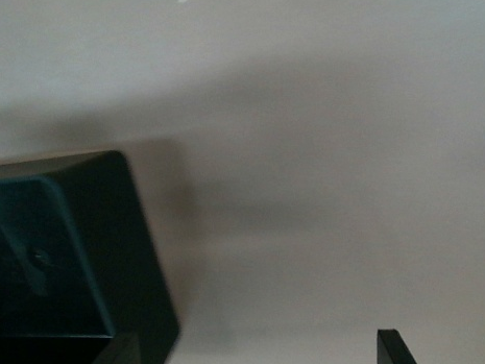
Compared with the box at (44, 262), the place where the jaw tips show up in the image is lower.
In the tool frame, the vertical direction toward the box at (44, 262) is down.
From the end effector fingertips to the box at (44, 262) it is 13.1 in.
